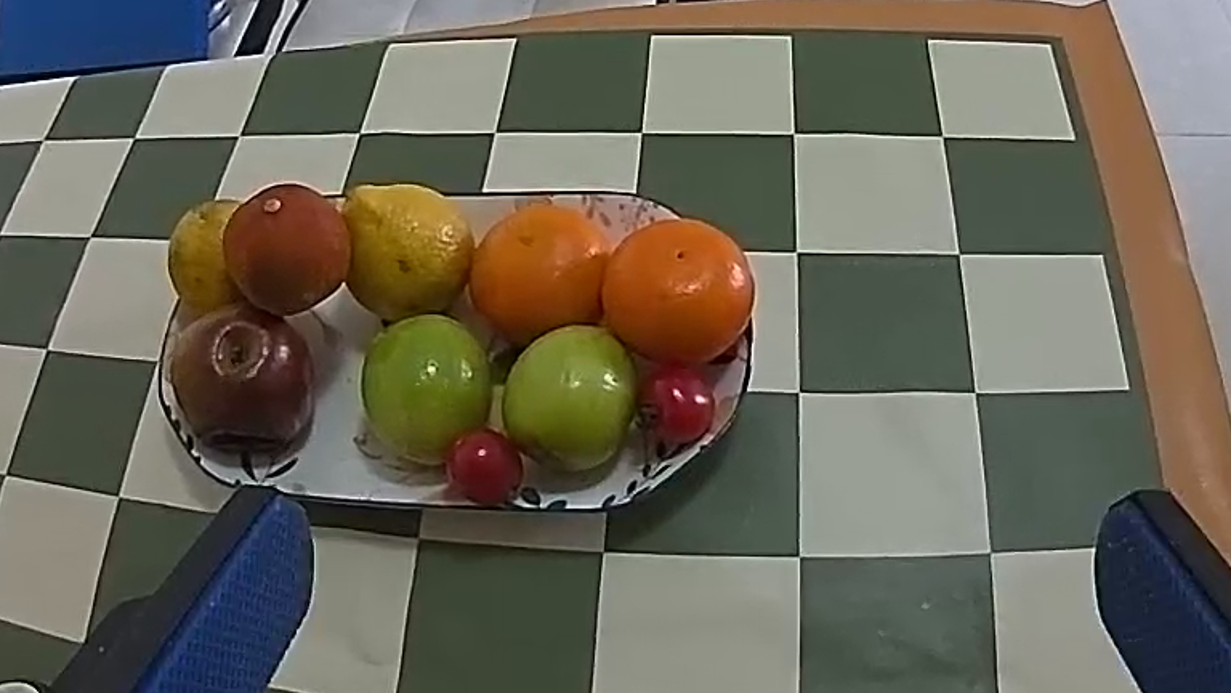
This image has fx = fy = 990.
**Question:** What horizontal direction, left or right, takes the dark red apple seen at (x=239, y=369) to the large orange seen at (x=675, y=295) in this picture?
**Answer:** right

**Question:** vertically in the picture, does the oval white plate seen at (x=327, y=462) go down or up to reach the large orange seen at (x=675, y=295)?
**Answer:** up

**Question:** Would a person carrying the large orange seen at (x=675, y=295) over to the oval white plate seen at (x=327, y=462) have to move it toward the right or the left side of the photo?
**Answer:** left

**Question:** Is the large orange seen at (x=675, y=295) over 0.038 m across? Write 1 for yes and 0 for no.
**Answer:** 1

